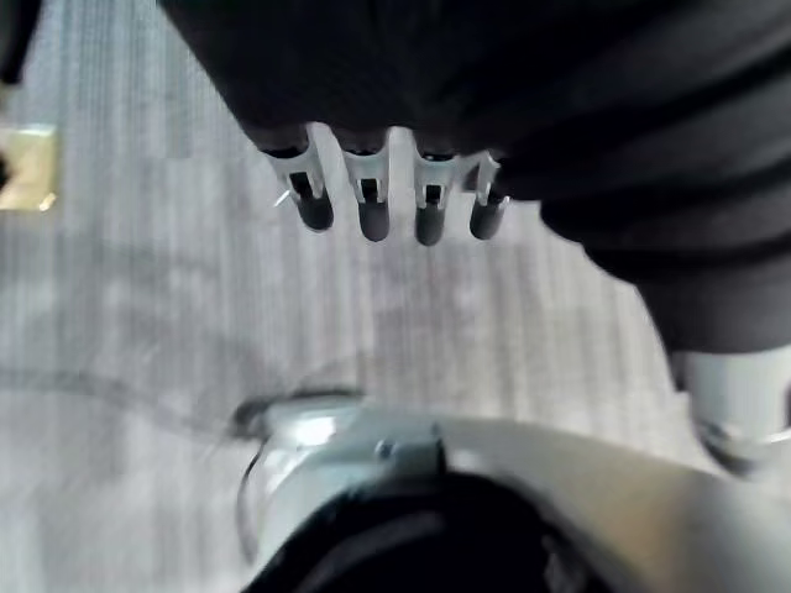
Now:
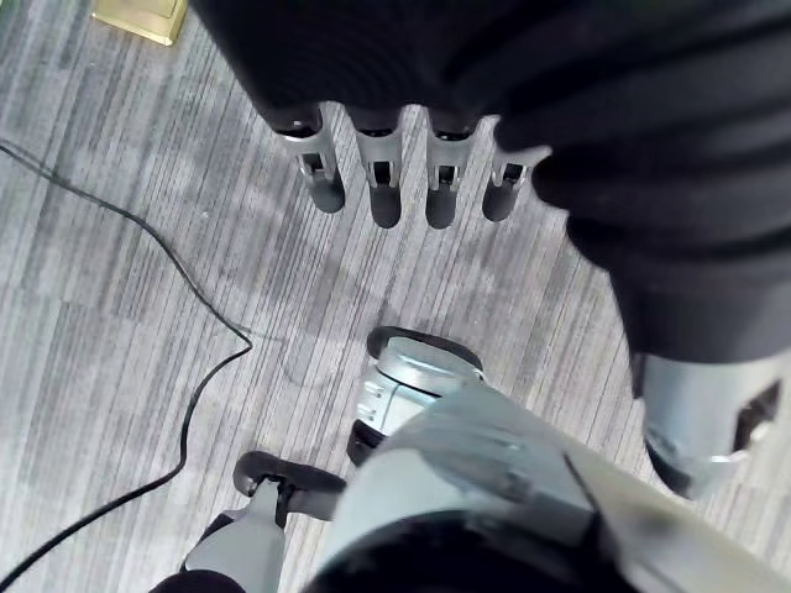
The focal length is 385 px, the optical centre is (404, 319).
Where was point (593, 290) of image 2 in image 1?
hidden
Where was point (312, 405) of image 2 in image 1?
hidden
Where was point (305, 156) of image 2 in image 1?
moved
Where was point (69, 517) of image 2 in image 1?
out of view
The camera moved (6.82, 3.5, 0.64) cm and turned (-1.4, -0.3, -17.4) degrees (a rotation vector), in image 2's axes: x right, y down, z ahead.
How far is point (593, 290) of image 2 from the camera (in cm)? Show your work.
In image 1: hidden, so can't triangulate
Depth by eye ~ 65.4 cm
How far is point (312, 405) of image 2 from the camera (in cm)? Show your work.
In image 1: hidden, so can't triangulate
Depth by eye ~ 62.4 cm
